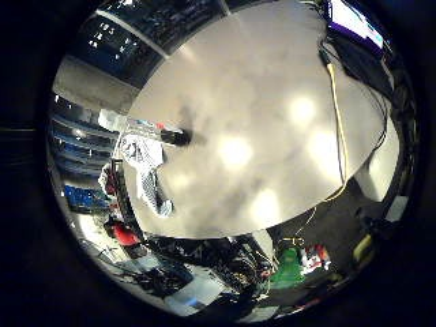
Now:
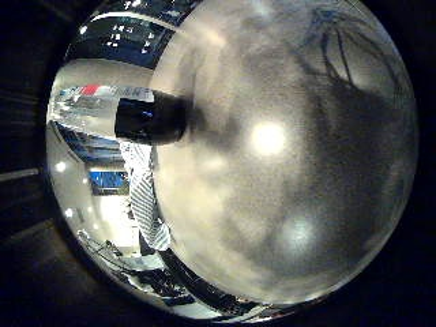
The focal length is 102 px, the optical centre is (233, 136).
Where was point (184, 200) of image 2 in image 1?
[188, 166]
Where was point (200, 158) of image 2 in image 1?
[196, 148]
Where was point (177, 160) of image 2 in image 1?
[186, 152]
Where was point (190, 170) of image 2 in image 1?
[192, 153]
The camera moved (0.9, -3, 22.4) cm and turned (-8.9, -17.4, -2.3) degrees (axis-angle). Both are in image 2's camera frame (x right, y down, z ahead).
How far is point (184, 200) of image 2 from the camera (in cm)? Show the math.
Same point in image 1: (188, 166)
Lens distortion: too large to triangulate
Depth by eye ≈ 8.8 cm
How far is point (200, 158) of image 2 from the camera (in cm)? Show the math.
Same point in image 1: (196, 148)
Lens distortion: small
Corrected for the turn = (196, 148) rotated by (8.9, 17.4, 2.3) degrees = (229, 131)
Shift in x = 229 - 200 = 29 px
Pixels from centre = 229 - 233 = -4 px
Depth = (focal length · move right - pixels from centre · move ahead) / shift = (102 · 0.9 - (-4) · 22.4) / 29 = (91.8 - (-89.6)) / 29 = 181.4 / 29 = 6.3 cm
